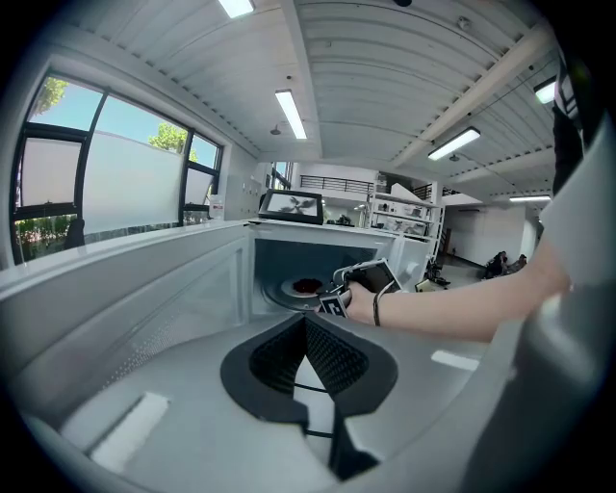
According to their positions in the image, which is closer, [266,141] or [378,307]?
[378,307]

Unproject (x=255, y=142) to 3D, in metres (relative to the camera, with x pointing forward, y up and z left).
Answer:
(3.293, 2.656, 1.329)

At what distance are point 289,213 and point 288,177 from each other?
6.073m

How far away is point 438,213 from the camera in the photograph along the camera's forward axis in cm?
282.6

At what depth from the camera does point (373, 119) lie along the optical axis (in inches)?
76.03

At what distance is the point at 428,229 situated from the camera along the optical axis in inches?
117.30

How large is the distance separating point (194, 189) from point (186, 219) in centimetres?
62.4

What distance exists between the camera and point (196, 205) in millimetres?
2507

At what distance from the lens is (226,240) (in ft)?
0.537

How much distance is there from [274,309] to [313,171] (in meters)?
5.665

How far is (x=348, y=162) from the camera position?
358.4 cm

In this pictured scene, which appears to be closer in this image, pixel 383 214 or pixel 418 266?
pixel 418 266

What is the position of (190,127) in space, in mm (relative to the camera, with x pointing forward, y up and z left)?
(1780, 2101, 2101)

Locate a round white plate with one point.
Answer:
[293, 290]

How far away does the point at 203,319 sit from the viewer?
12.1cm

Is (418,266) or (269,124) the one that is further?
(269,124)

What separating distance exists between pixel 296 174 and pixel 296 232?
238.08 inches

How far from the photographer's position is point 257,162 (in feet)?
13.051
